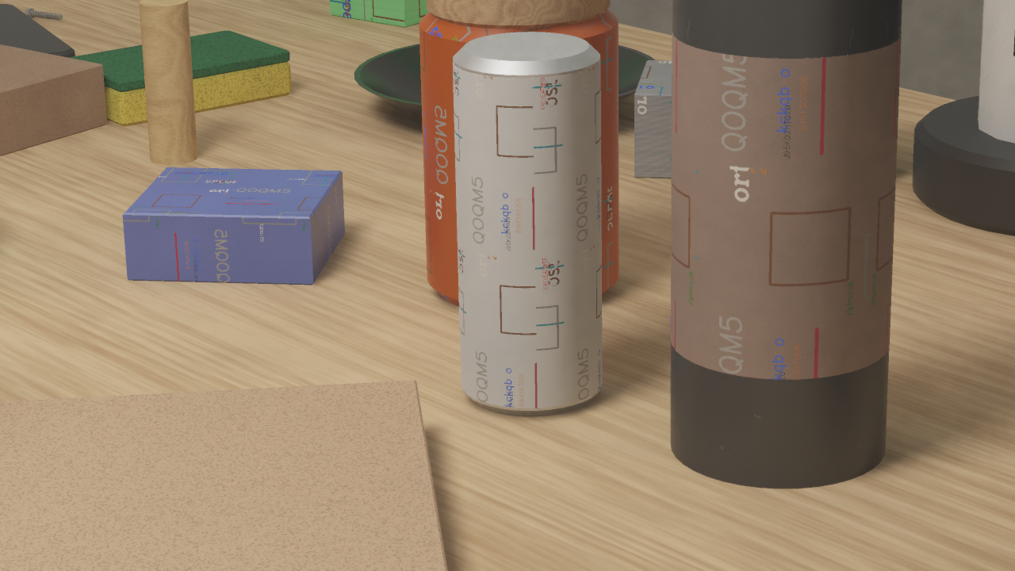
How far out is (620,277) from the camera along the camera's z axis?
1.012m

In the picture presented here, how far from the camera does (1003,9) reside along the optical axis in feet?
3.474

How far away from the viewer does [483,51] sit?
836 millimetres

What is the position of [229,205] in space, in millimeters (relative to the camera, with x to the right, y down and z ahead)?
(-120, -34, 1016)

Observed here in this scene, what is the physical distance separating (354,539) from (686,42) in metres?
0.196

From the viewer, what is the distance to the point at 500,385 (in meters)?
0.860

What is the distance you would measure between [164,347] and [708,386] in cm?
24.9

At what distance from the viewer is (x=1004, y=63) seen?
106.5cm

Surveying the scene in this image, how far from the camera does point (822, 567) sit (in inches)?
29.29

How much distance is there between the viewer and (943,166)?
107.1 cm

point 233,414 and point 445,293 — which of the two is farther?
point 445,293

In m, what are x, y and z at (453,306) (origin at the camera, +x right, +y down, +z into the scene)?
(-0.022, 0.009, 0.981)

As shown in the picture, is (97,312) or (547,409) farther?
(97,312)

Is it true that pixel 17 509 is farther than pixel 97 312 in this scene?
No

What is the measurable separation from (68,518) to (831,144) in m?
0.271

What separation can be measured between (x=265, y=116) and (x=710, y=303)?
53.1 centimetres

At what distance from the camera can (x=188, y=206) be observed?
1016mm
